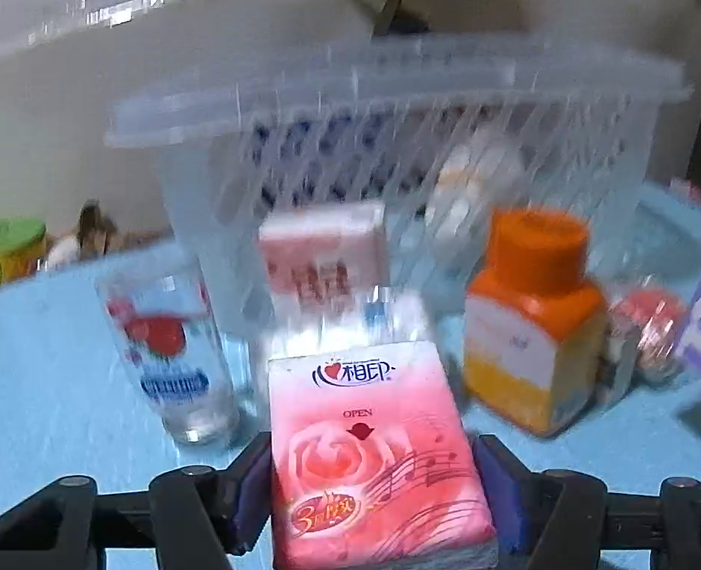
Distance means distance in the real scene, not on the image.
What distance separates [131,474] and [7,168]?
99.1 centimetres

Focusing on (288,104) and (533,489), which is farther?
(288,104)

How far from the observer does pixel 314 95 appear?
0.203m

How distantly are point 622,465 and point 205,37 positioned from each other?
3.170ft

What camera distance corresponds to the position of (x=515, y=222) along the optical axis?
0.614 ft

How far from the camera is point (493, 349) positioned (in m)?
0.199

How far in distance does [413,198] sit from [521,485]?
0.162 meters

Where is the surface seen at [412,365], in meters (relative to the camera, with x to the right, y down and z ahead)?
(0.017, 0.022, 0.146)

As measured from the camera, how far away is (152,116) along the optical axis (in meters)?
0.207

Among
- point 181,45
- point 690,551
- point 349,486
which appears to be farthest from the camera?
point 181,45

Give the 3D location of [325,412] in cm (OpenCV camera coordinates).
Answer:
(-0.6, 3.2, 13.6)

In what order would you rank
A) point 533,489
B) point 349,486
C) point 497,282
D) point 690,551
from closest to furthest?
point 690,551 → point 533,489 → point 349,486 → point 497,282

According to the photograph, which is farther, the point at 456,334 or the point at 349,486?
the point at 456,334

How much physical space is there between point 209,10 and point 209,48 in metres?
0.072

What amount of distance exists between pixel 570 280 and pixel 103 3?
0.991 m

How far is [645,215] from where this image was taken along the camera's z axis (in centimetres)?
37.3

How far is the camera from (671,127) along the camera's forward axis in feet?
3.678

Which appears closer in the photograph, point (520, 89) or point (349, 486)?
point (349, 486)

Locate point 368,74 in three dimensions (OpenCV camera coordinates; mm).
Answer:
(6, -81, 205)

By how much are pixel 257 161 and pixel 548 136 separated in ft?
0.418

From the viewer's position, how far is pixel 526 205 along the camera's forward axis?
251mm

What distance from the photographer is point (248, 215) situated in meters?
0.242

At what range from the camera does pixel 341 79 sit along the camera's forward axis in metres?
0.204
